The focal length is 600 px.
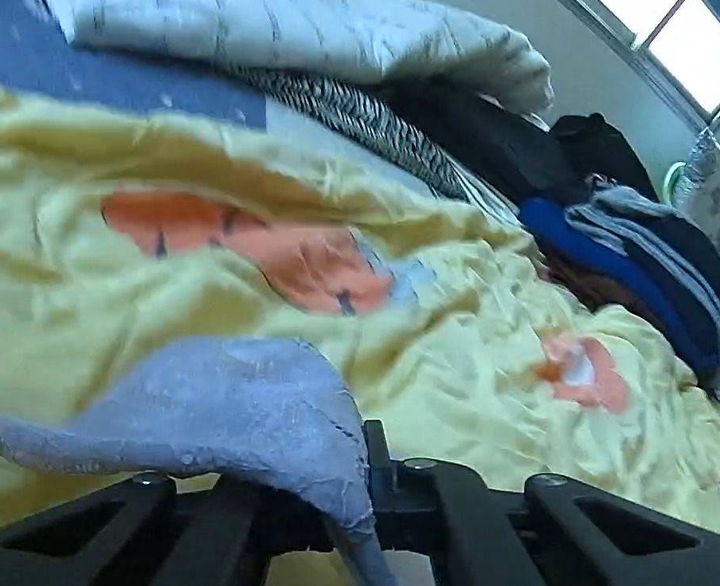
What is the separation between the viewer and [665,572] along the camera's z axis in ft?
0.203

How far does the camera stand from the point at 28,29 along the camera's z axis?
40.5 cm

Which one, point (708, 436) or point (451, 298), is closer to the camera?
point (451, 298)

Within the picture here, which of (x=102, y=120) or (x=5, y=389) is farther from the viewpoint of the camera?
(x=102, y=120)

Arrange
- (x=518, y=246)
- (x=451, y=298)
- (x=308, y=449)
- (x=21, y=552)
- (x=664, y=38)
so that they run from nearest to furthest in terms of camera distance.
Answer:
(x=21, y=552) → (x=308, y=449) → (x=451, y=298) → (x=518, y=246) → (x=664, y=38)

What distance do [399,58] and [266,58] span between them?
0.210 meters

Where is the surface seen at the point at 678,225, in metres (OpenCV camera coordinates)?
(0.355, -0.075, 0.594)

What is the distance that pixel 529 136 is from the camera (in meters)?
0.778

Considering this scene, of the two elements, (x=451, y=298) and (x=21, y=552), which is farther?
(x=451, y=298)

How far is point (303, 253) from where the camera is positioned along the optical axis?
0.341m

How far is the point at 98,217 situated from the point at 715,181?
2.087 metres

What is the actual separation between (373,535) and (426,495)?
1.2cm

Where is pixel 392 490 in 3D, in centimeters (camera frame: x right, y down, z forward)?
(0.6, 3.5, 10.1)

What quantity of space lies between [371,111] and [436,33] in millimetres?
220

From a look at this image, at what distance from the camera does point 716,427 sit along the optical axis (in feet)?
1.696

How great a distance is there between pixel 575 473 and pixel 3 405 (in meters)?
0.275

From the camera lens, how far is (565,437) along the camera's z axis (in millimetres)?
326

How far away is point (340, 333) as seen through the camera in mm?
297

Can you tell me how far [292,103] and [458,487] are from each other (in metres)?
0.568

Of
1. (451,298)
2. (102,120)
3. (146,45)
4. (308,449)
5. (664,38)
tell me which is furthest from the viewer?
(664,38)

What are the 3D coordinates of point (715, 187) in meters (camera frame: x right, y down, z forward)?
(1.252, -0.368, 1.811)

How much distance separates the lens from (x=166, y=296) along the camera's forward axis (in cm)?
24.1

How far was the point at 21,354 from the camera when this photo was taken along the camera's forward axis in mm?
175
